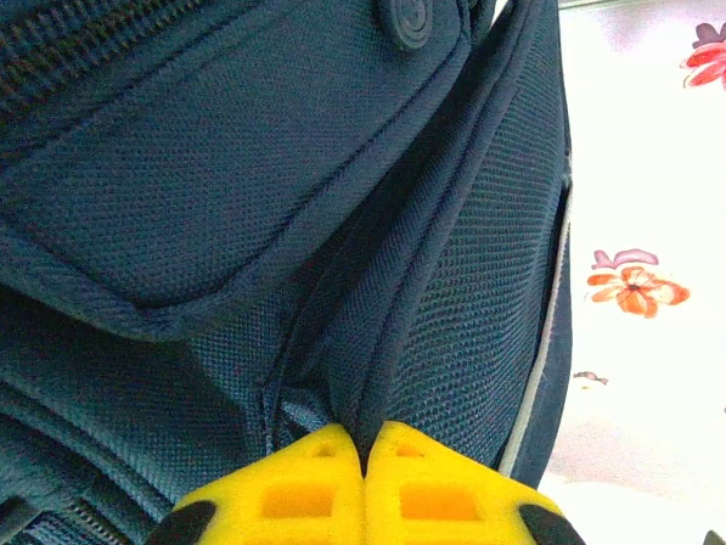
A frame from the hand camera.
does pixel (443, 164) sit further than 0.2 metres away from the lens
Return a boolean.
false
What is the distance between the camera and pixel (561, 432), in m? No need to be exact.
0.64
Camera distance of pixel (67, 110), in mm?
68
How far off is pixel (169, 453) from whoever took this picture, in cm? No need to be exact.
9
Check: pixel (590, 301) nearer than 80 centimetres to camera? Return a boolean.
true
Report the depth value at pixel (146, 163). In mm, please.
76
